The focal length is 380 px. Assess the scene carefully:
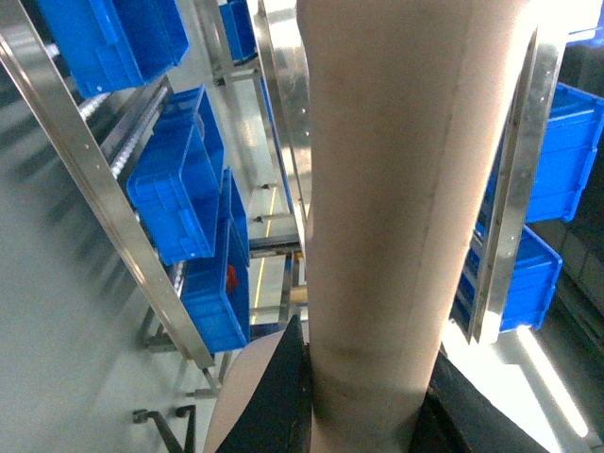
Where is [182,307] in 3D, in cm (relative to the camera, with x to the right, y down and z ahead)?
(-43.1, 23.9, 126.4)

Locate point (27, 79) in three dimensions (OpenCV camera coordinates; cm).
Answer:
(-61.0, -33.6, 80.9)

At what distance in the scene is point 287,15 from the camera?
69.0 centimetres

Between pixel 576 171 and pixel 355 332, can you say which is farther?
pixel 576 171

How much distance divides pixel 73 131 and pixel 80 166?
0.087 metres

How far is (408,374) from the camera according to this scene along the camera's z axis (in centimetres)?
6.9

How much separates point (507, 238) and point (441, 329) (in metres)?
1.142

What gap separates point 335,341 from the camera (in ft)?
0.227

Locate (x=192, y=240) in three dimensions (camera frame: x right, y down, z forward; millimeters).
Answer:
(-362, 13, 1148)

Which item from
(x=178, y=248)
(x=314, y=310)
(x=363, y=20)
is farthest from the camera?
(x=178, y=248)

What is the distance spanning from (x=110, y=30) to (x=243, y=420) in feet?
3.363

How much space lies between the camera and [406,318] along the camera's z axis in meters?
0.064

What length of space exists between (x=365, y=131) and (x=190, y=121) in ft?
4.759

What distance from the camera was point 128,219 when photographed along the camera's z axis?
1032 millimetres

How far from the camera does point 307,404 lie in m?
0.075

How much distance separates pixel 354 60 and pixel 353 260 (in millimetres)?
29

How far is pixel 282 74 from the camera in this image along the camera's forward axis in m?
0.766

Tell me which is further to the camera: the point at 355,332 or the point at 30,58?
the point at 30,58

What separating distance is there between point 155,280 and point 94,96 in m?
0.543

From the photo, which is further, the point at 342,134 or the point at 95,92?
the point at 95,92

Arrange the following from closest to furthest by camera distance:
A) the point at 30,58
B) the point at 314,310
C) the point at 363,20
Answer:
the point at 363,20
the point at 314,310
the point at 30,58

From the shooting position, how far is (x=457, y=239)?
0.202ft

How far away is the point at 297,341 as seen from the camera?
8.4cm
